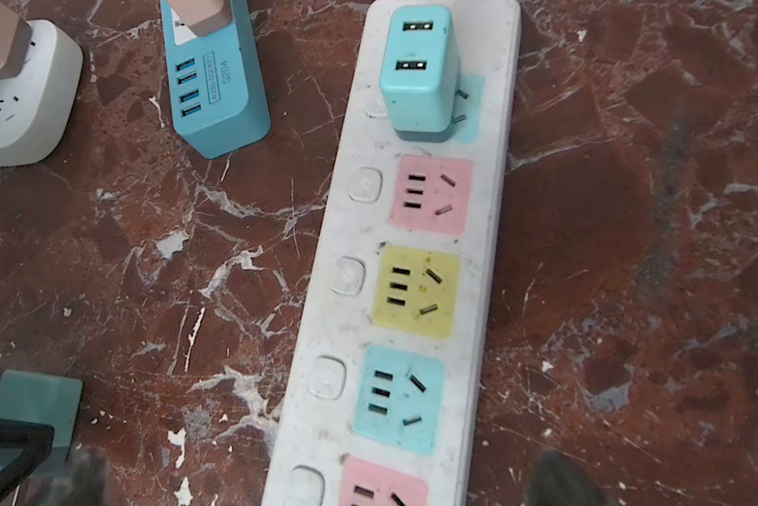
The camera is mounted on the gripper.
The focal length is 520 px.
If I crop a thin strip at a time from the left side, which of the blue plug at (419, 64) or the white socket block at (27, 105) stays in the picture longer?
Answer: the blue plug
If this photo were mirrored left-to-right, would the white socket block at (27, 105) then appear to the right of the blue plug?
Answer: yes
